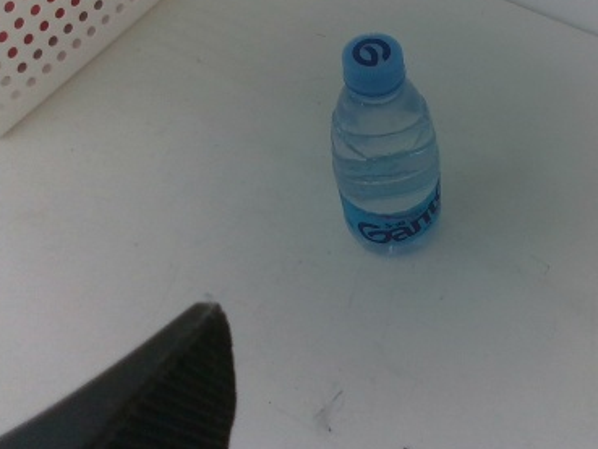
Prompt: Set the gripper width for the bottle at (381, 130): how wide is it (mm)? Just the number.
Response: 60

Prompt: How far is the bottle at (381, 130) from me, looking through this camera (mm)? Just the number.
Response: 399

